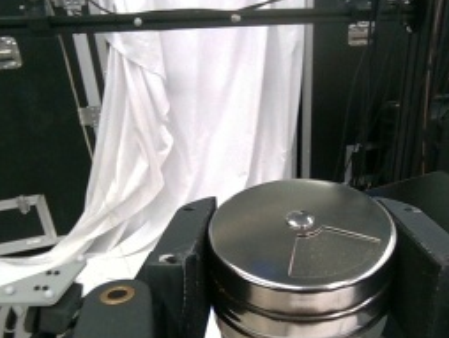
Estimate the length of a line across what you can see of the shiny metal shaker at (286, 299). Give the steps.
Physical span ~ 3.6 cm
Opposite edges: (213, 299), (384, 299)
Apparent span = 384 - 213 = 171 px
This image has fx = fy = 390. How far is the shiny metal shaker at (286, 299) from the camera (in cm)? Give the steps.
Depth = focal length * physical span / apparent span = 390 * 3.6 / 171 = 8.2 cm
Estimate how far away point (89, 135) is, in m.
1.638
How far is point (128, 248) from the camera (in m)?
1.741
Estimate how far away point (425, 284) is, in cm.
7.5
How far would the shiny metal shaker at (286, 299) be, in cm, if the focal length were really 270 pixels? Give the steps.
Depth = focal length * physical span / apparent span = 270 * 3.6 / 171 = 5.7 cm
